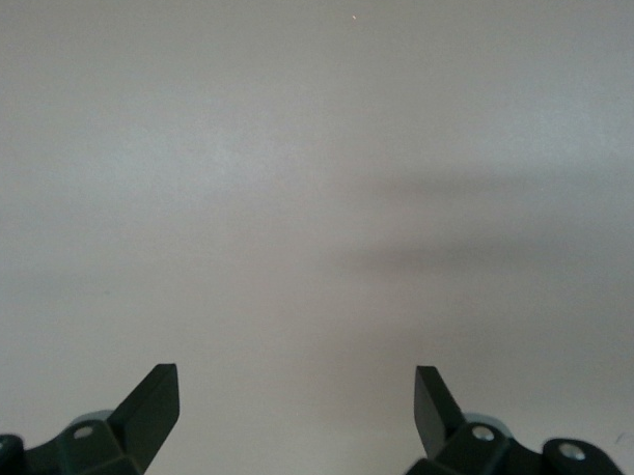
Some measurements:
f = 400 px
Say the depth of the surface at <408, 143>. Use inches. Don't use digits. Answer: twenty inches
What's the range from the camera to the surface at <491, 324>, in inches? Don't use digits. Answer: twenty-two inches
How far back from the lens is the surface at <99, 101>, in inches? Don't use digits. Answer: twenty-one inches
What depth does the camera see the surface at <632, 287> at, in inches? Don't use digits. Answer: twenty-one inches
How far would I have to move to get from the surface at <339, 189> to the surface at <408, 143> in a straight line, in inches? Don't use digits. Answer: four inches
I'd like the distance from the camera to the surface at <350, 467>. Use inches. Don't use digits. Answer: twenty-three inches
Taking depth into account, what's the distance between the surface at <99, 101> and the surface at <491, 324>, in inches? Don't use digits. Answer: twenty-four inches
